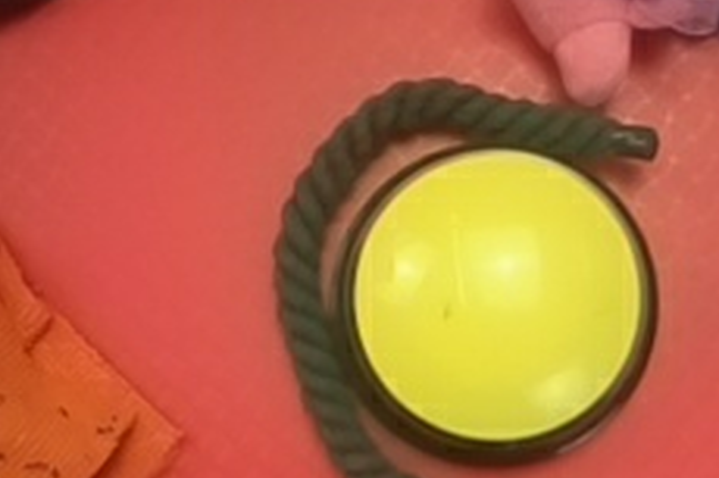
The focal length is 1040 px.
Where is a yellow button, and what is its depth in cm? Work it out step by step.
Pixel: (501, 273)
Opposite edges: (348, 301), (651, 301)
Size in the image = 651 - 348 = 303 px
Actual size ≈ 7.4 cm
Distance from the camera = focal length · actual size / size in the image = 1040 · 7.4 / 303 = 25.4 cm
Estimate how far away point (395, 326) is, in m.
0.250
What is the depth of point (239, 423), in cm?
28.2
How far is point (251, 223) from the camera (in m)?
0.285
